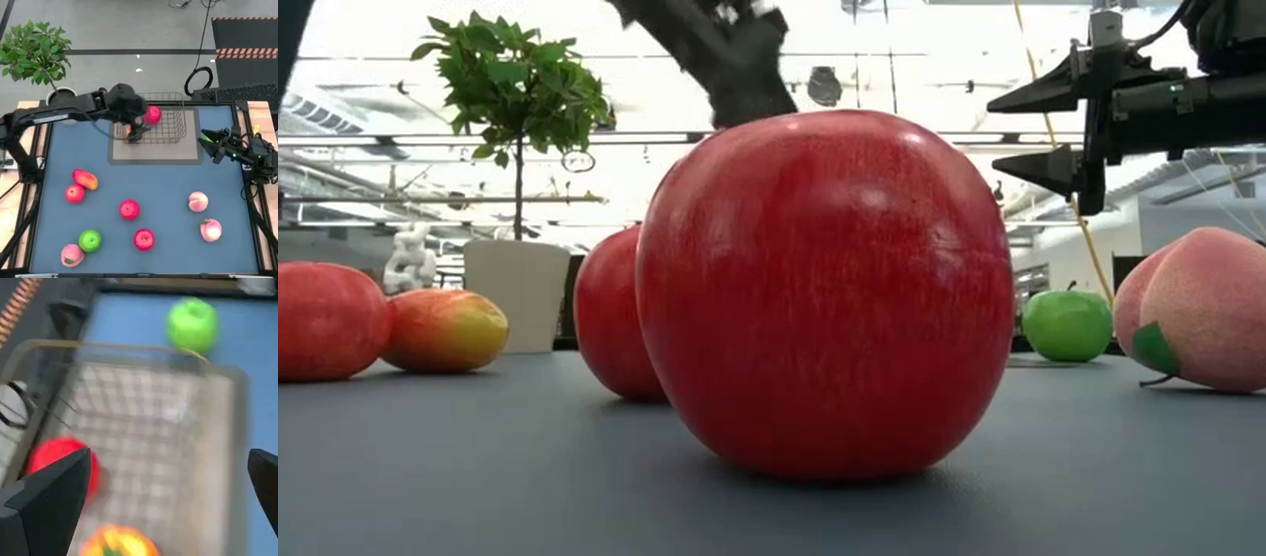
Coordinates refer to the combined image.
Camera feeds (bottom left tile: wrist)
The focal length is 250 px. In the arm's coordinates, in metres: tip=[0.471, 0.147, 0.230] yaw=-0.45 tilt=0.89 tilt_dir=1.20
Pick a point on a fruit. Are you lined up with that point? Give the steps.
Fruit: pixel (118, 540)
Going straight down, the gripper lands at: (173, 530)
Offset right in the image: about -0.053 m
Offset up in the image: about -0.017 m
Image right, in the arm's axes = (cos(yaw), sin(yaw)) = (cos(-0.45), sin(-0.45)) = (0.900, -0.435)
Image up, in the arm's axes = (-sin(yaw), cos(yaw)) = (0.435, 0.900)
Move = offset right * image right + offset up * image up = -0.053 * (0.900, -0.435) + (-0.017) * (0.435, 0.900) = (-0.055, 0.008) m
New position = tip + move = (0.471, 0.147) + (-0.055, 0.008) = (0.416, 0.155) m
Distance to move = sqrt((-0.055)^2 + 0.008^2) = 0.056 m
Lined up (within 0.02 m)? 0.056 >= 0.02, so no
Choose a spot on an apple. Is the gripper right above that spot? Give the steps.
Apple: pixel (52, 450)
Going straight down, the gripper lands at: (173, 530)
Offset right in the image: about -0.131 m
Offset up in the image: about 0.074 m
Image right, in the arm's axes = (cos(yaw), sin(yaw)) = (cos(-0.45), sin(-0.45)) = (0.900, -0.435)
Image up, in the arm's axes = (-sin(yaw), cos(yaw)) = (0.435, 0.900)
Move = offset right * image right + offset up * image up = -0.131 * (0.900, -0.435) + 0.074 * (0.435, 0.900) = (-0.086, 0.124) m
New position = tip + move = (0.471, 0.147) + (-0.086, 0.124) = (0.385, 0.271) m
Distance to move = sqrt((-0.086)^2 + 0.124^2) = 0.151 m
Lined up (within 0.02 m)? 0.151 >= 0.02, so no
